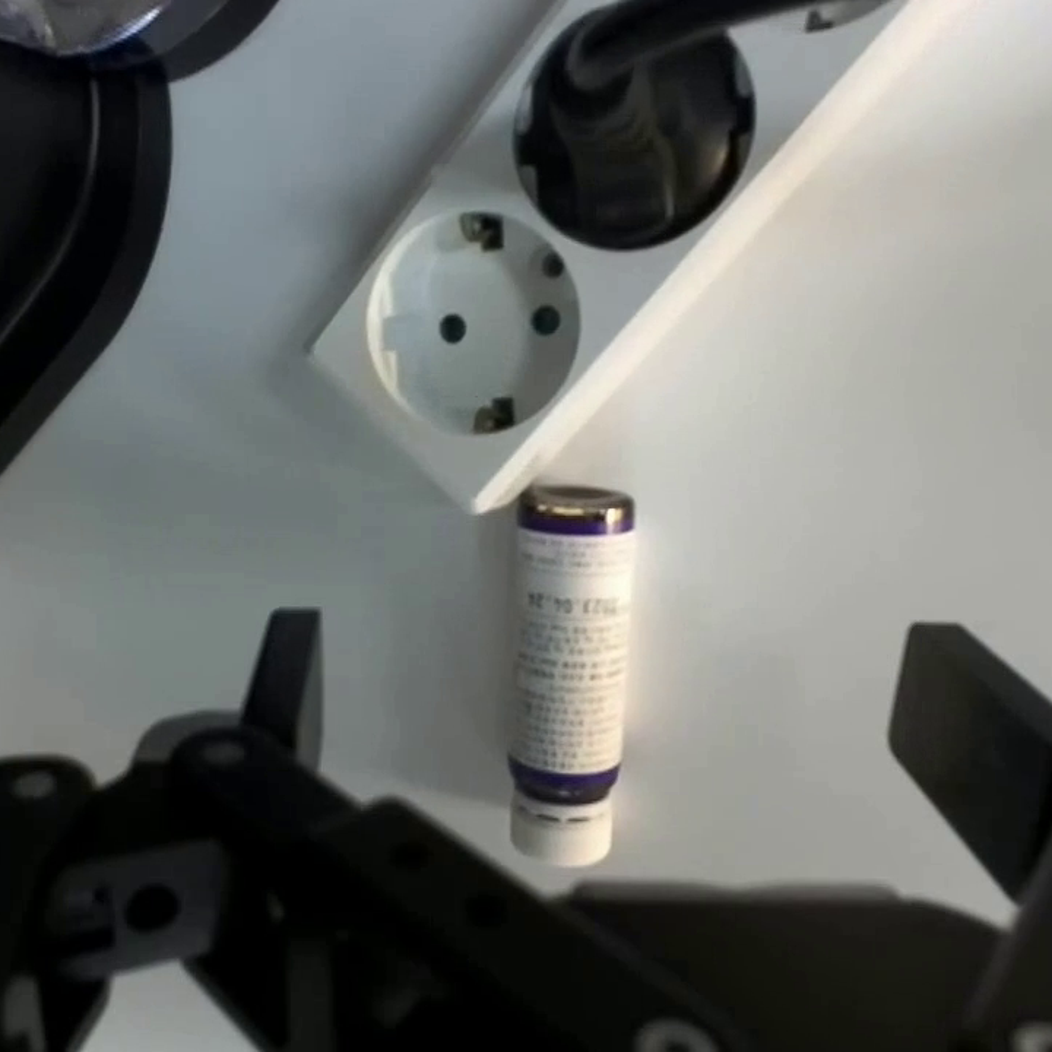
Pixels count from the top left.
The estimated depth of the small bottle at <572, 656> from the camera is 214 mm.
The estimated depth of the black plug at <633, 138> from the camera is 150 mm.
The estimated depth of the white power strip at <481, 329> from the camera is 207 mm.
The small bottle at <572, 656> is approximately 23 mm in width.
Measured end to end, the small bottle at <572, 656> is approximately 80 mm.
